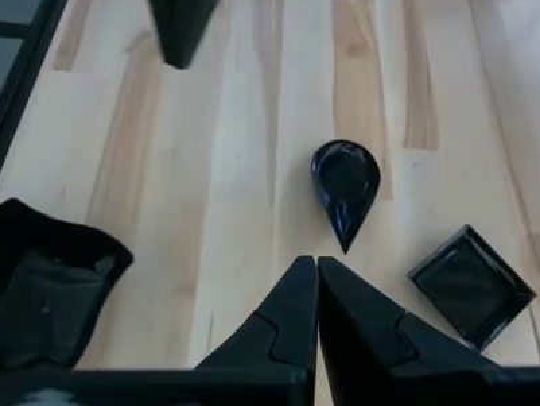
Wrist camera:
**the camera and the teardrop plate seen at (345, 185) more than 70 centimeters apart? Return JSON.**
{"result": false}

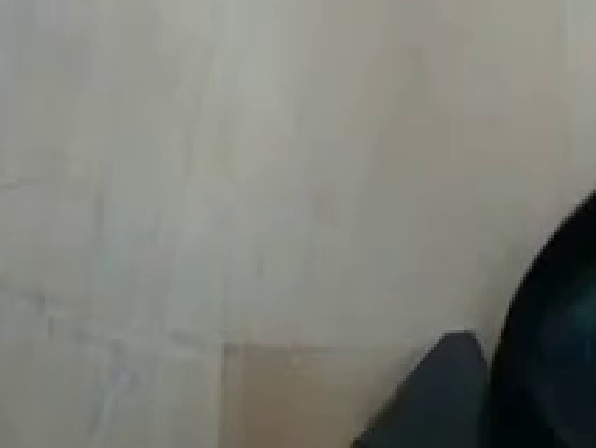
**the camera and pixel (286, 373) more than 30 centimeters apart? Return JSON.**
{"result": false}

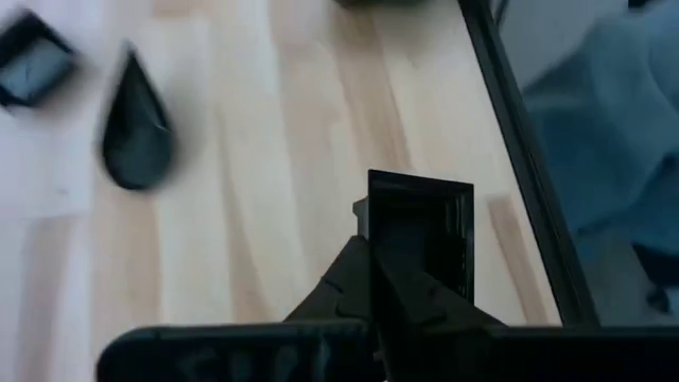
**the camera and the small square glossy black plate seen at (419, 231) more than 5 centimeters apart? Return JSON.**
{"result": true}

